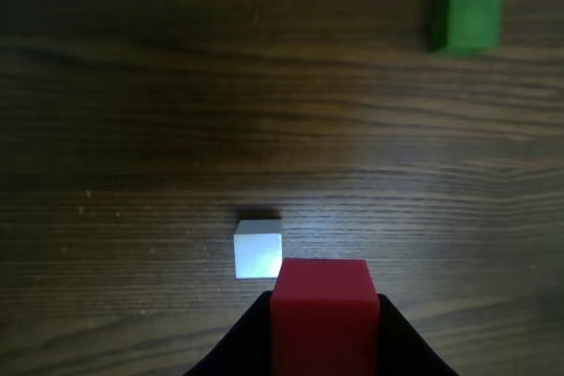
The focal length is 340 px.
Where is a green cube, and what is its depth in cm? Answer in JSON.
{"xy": [465, 19], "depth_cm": 17.4}
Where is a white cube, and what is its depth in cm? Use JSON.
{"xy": [258, 238], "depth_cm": 17.9}
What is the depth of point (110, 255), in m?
0.203
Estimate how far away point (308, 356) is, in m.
0.082
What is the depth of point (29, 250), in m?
0.199
